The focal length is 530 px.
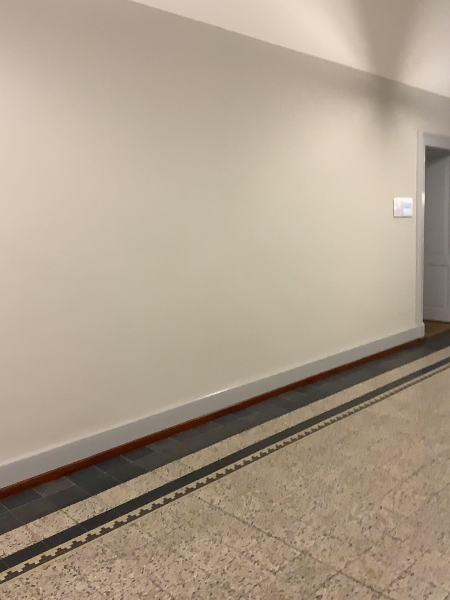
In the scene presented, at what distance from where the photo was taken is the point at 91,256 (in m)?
3.43

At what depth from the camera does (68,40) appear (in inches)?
126

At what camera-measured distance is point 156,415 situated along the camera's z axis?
3.89 m

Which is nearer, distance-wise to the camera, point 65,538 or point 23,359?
point 65,538

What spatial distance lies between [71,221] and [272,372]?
7.48 feet

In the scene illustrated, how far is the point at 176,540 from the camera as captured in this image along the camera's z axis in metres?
2.64

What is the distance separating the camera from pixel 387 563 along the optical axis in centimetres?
243

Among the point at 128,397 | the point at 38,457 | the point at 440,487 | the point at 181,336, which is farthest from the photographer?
the point at 181,336

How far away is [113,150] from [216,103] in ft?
3.44

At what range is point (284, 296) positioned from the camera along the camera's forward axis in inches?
188

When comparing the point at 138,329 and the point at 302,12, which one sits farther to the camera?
the point at 302,12

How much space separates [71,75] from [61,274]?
1216 millimetres

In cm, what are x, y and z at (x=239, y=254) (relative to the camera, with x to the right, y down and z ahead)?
(12, -38, 438)

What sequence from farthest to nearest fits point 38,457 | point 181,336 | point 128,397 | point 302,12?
point 302,12 → point 181,336 → point 128,397 → point 38,457

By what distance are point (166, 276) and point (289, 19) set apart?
2548 millimetres

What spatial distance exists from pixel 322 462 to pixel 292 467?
0.68ft

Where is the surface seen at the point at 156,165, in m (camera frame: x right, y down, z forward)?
(-0.48, -0.95, 3.74)

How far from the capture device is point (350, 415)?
423 cm

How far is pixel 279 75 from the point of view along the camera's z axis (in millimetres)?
4545

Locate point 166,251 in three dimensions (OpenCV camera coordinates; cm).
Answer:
(-42, -35, 386)

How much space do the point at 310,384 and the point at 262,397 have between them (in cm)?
55

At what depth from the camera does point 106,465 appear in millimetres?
3451

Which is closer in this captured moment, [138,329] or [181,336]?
[138,329]
